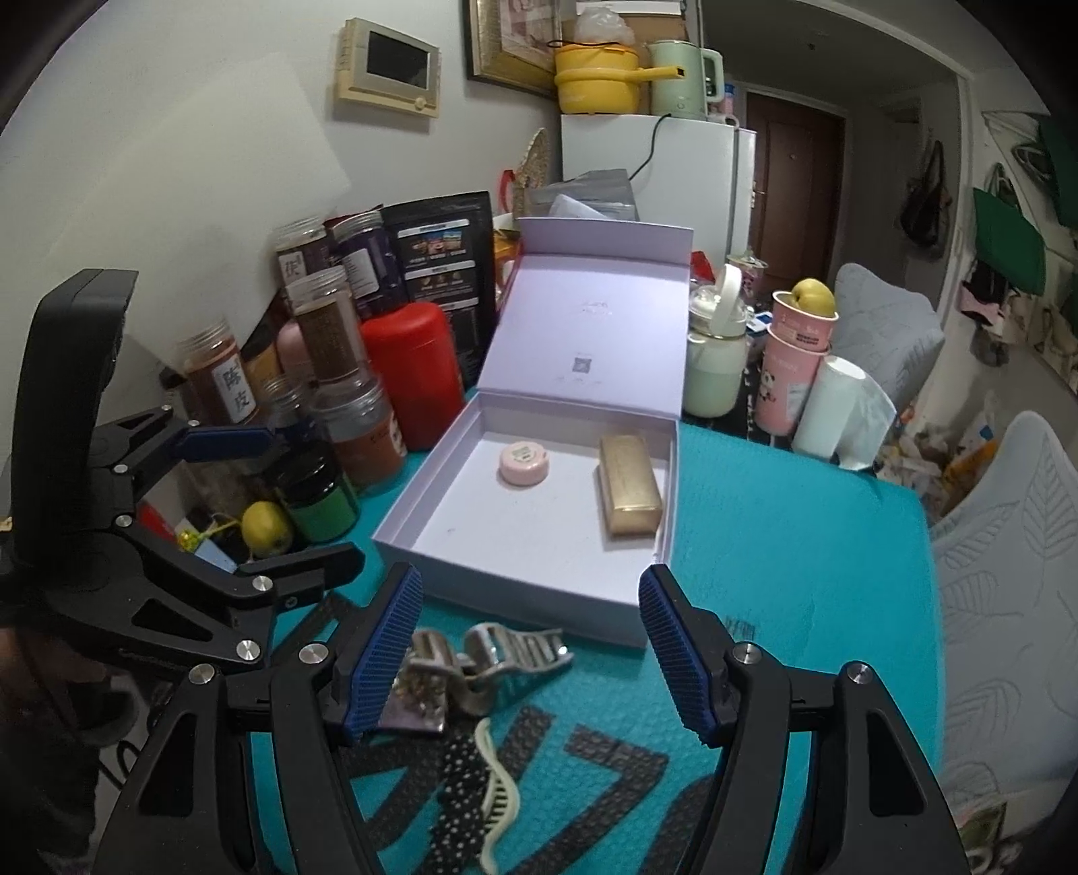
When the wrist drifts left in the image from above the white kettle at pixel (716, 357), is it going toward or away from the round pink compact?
toward
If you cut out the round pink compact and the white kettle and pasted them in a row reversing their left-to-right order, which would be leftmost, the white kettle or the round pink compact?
the white kettle
